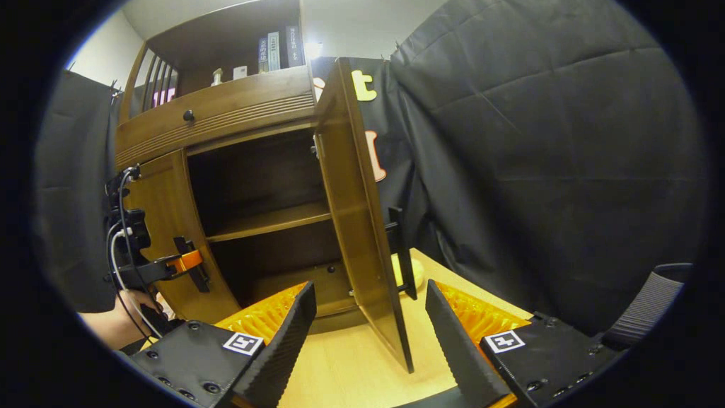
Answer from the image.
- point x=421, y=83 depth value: 107.6 cm
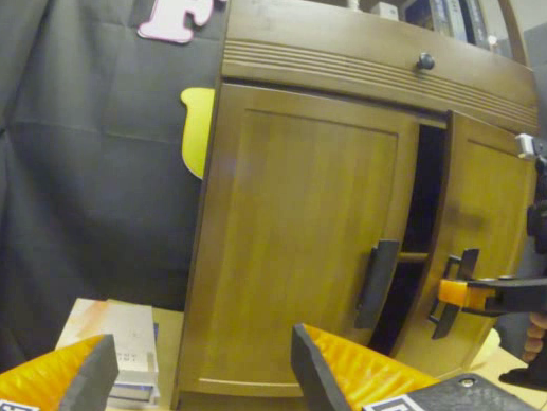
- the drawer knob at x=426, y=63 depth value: 43.8 cm
